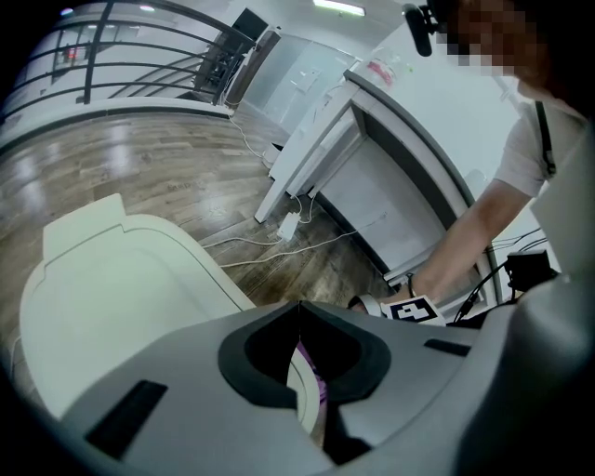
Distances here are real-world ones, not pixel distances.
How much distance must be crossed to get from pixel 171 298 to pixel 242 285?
45.9 cm

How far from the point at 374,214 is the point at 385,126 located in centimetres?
90.1

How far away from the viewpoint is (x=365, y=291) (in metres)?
0.949

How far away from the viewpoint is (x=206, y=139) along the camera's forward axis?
0.906 meters

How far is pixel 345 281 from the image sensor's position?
2.882ft

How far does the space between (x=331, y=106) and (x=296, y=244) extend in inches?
26.39

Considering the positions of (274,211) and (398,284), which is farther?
(398,284)

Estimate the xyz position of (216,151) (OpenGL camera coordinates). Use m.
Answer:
(-0.613, 0.627, -0.892)

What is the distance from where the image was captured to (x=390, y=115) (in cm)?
30.1

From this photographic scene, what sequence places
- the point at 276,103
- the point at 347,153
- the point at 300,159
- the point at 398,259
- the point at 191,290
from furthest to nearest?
the point at 276,103, the point at 398,259, the point at 347,153, the point at 300,159, the point at 191,290

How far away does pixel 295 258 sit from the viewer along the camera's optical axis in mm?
741

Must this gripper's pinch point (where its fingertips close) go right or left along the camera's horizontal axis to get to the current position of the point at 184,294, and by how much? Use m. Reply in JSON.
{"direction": "left", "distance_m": 0.094}

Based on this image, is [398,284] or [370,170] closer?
[370,170]

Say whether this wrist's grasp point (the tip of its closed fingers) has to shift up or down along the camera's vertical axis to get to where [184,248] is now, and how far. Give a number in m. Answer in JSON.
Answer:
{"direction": "up", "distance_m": 0.040}

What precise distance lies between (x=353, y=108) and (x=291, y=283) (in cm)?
79.7

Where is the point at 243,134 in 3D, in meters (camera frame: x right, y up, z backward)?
(-0.620, 1.143, -1.364)

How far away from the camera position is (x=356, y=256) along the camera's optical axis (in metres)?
1.178

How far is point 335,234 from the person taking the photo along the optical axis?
1.167 meters

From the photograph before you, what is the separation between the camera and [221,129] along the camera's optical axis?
1.151 m

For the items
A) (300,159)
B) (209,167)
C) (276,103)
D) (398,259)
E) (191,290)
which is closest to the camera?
(191,290)

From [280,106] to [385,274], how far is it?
395.9 cm

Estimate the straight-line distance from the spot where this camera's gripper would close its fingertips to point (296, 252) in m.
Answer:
0.667

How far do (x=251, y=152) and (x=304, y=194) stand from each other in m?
0.656

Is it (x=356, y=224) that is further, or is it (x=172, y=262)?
(x=356, y=224)

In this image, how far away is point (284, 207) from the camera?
0.957 meters

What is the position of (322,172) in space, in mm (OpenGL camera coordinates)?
(205, 501, -1090)

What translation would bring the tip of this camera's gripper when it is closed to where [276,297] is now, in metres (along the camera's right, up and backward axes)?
(-0.093, -0.210, -0.440)
